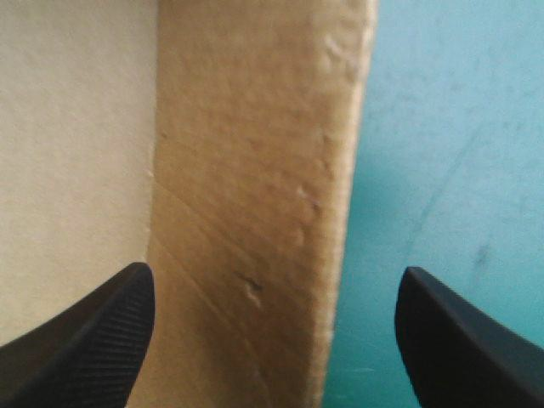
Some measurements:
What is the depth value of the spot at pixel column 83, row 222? 7.7 inches.
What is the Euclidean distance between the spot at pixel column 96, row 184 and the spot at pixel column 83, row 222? 0.8 inches.
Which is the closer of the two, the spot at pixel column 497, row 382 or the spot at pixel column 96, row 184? The spot at pixel column 497, row 382.
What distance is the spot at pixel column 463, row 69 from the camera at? 6.7 inches.
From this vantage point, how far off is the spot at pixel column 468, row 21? 6.6 inches.
